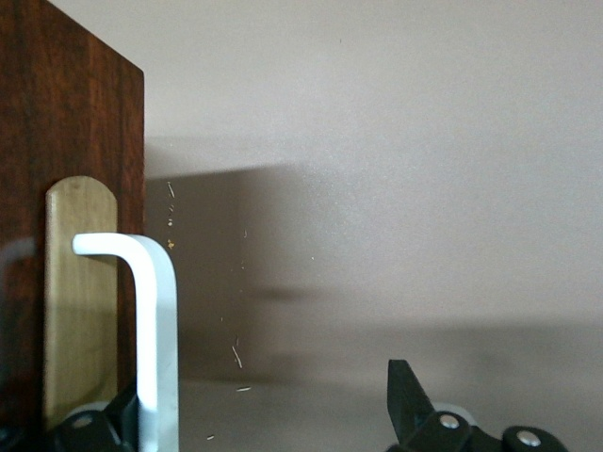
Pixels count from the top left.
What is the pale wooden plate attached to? It's on the front of the dark reddish-brown wooden piece.
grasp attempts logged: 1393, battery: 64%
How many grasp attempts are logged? 1393 grasp attempts are logged.
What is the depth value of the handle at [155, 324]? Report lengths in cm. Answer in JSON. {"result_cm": 11.7}
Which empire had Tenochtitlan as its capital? Tenochtitlan was the capital of the Aztec Empire.
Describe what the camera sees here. A dark wooden piece with a pale wood plate and a curved white handle stands at left against a plain grey surface with small specks on it, and black gripper parts show at the bottom edge.
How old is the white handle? Can't tell from a photo.
